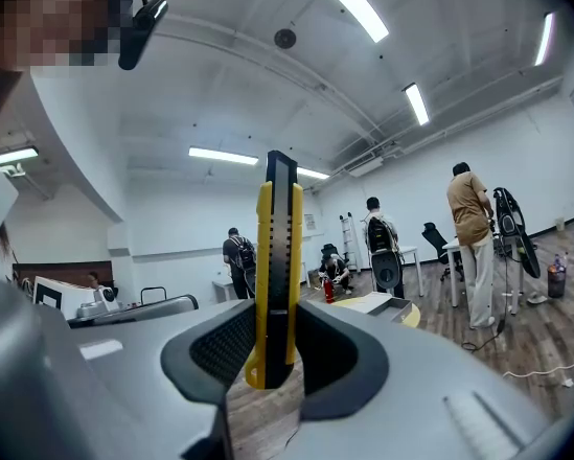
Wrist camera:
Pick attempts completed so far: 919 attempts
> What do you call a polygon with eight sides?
A polygon with eight sides is called an octagon.
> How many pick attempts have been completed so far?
So far, 919 attempts have been completed.
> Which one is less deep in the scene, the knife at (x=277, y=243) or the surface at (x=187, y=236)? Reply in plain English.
Comparing the knife at (x=277, y=243) and the surface at (x=187, y=236), the smaller distance from the camera belongs to the knife at (x=277, y=243).
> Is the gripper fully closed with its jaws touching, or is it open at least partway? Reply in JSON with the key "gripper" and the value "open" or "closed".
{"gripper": "open"}
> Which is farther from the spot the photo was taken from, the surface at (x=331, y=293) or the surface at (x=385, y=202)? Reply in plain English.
Measured from the camera, the farther of the surface at (x=331, y=293) and the surface at (x=385, y=202) is the surface at (x=385, y=202).
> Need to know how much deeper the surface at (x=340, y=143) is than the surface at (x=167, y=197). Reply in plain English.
Along the optical axis, the surface at (x=340, y=143) lies beyond the surface at (x=167, y=197) by 0.65 m.
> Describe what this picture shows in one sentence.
A gripper holds a yellow-and-black utility knife upright in front of a white-walled room where several people are standing near tables.
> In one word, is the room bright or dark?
Bright
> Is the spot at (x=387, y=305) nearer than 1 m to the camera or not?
Yes.
